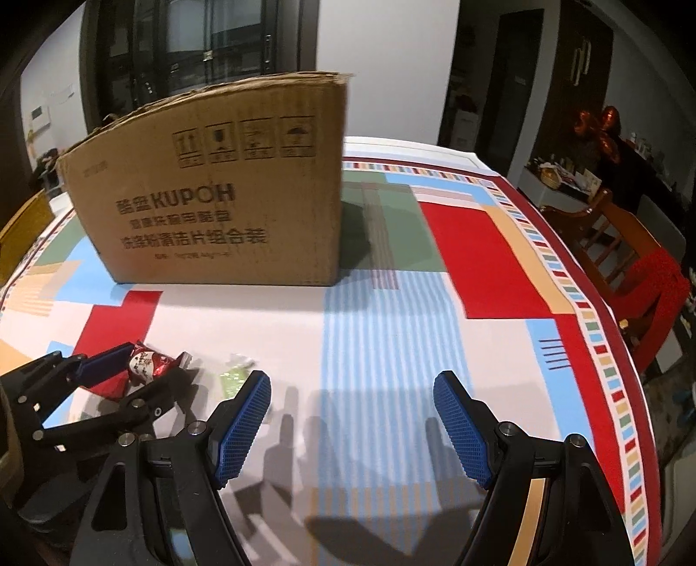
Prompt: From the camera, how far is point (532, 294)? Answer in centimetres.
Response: 22.1 centimetres

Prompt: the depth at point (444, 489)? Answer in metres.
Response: 0.116 metres

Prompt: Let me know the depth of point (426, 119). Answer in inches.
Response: 40.1 inches

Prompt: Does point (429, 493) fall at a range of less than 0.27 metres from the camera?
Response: yes

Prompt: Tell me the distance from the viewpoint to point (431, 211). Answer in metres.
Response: 0.304 metres

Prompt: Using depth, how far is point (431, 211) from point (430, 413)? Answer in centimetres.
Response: 24.0 centimetres

